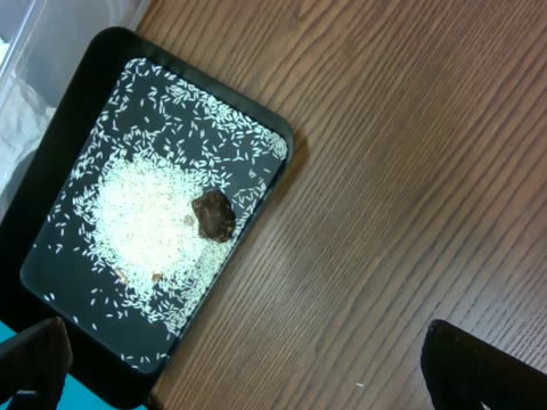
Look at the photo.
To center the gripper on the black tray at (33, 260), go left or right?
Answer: left
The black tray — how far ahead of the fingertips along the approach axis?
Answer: 229 millimeters
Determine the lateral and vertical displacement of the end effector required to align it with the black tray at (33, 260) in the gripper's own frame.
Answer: 206 millimeters to the left and 127 millimeters down
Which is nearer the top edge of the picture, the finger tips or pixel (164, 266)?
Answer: pixel (164, 266)
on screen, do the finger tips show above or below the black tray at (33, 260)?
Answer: below
